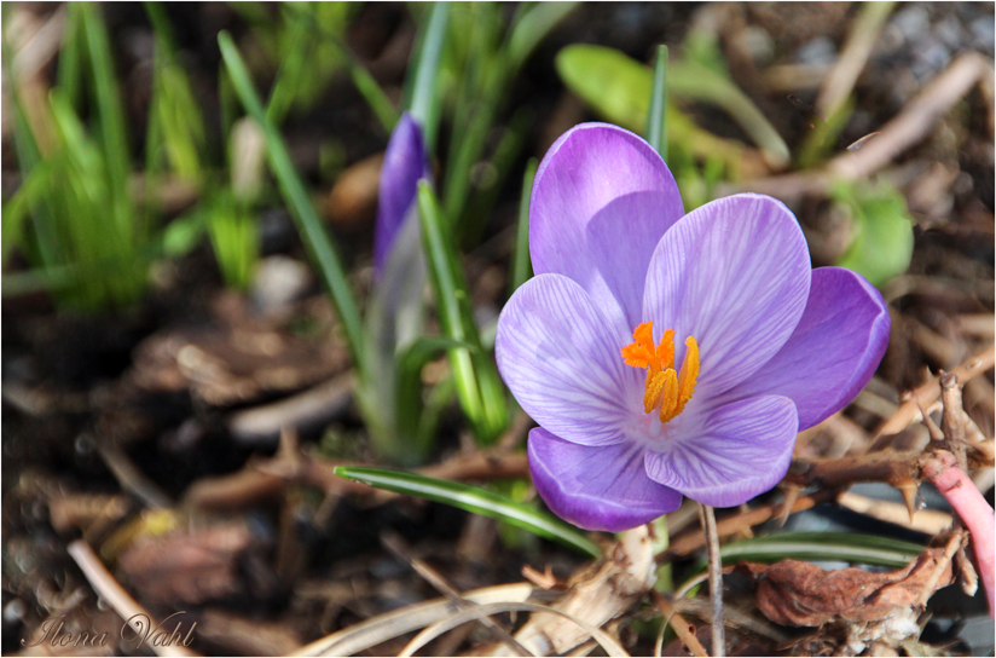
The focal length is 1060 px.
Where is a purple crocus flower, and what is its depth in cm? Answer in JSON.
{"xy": [670, 338], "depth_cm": 15.8}
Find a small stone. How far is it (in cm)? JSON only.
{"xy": [278, 283], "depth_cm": 26.3}
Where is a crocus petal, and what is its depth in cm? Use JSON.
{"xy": [602, 215], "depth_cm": 16.3}
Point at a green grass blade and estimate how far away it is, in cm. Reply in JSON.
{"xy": [300, 203], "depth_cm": 20.1}
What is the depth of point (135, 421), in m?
0.23
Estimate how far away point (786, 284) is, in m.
0.15
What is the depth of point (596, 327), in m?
0.16
